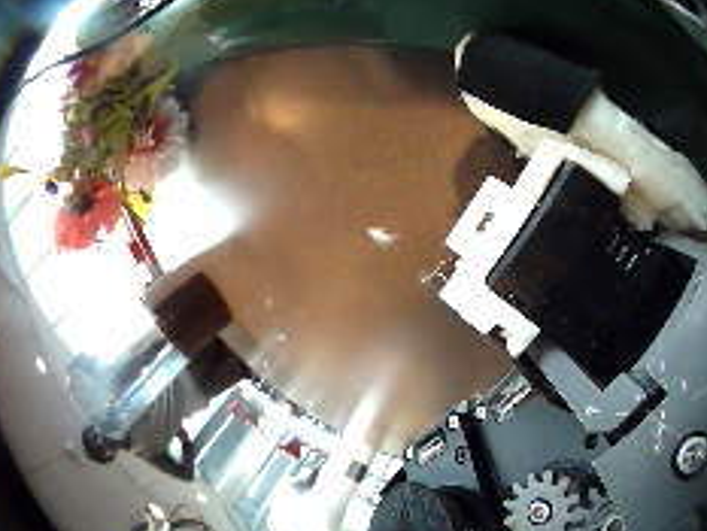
How much larger is the depth of the spot at pixel x=405, y=359 than that of the spot at pixel x=420, y=301?
about 1.4 inches
is the spot at pixel x=474, y=177 nearer to camera compared to the spot at pixel x=277, y=101
Yes or no?
yes
Given the spot at pixel x=435, y=399 and the spot at pixel x=399, y=268, return the one closer to the camera.
the spot at pixel x=399, y=268
What's the camera depth reading for the spot at pixel x=374, y=262?
about 4.3 inches
What's the straight distance from the spot at pixel x=405, y=359 over to the spot at pixel x=474, y=177?
about 4.7 inches
how far apart the spot at pixel x=277, y=101 and the spot at pixel x=435, y=399
about 8.3 inches
